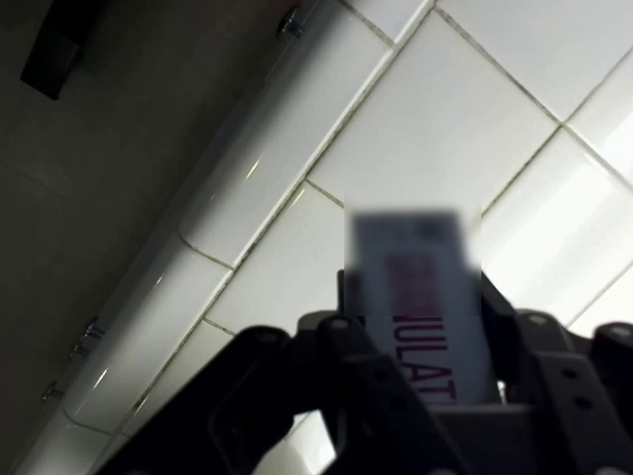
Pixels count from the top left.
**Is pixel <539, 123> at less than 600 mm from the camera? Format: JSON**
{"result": true}

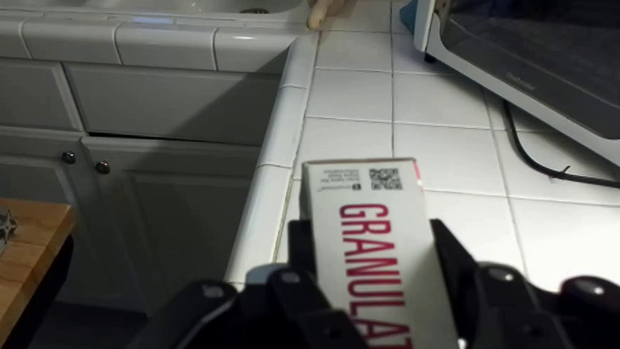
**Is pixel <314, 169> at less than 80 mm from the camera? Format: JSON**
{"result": false}

